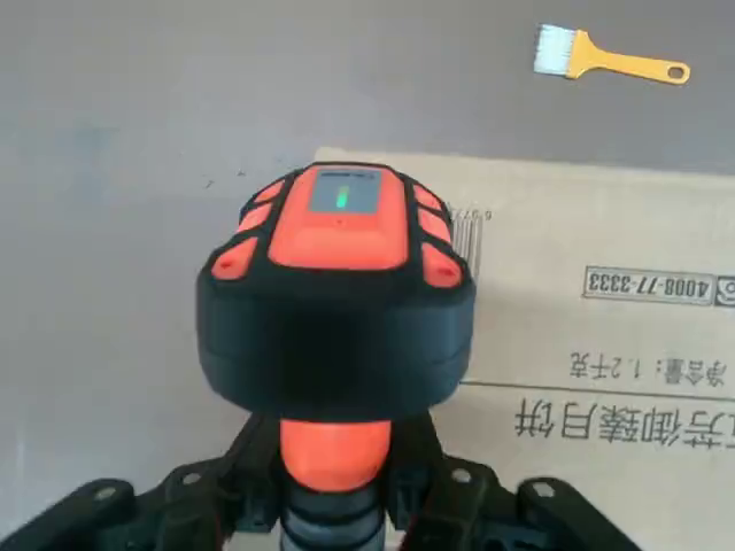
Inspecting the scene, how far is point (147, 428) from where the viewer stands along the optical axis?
461 millimetres

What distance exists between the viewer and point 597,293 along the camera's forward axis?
21.0cm

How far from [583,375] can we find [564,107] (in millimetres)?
308

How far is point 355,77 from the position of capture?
42.1cm

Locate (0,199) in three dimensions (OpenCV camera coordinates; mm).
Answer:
(-366, -80, 436)

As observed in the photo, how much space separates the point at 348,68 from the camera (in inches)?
16.53

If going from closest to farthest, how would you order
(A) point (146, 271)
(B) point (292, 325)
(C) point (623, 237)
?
(B) point (292, 325) < (C) point (623, 237) < (A) point (146, 271)

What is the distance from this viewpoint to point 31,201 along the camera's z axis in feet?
1.43

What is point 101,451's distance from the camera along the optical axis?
464 mm

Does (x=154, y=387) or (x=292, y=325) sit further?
(x=154, y=387)

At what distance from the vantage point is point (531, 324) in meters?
0.21

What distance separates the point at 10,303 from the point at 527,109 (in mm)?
549

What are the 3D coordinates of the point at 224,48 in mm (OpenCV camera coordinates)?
(-139, -220, 418)

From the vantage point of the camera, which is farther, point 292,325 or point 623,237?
point 623,237

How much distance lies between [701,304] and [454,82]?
0.30 m

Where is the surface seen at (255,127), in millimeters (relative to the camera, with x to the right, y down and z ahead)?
(-111, -147, 427)

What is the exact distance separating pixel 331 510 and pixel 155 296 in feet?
1.31

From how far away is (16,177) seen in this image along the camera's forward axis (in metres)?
0.43

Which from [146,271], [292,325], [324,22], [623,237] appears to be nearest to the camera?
[292,325]

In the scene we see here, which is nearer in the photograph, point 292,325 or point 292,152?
point 292,325

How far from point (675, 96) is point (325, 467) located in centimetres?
49.0

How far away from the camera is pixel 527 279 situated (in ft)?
0.69

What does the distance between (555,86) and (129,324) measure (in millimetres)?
480
